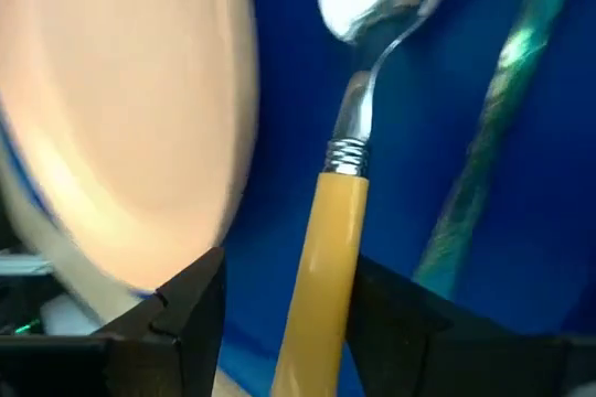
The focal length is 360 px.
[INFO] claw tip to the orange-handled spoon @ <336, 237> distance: 27 millimetres
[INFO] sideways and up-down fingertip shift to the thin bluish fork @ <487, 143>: right 56 millimetres, then up 35 millimetres
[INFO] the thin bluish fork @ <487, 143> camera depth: 99 millimetres
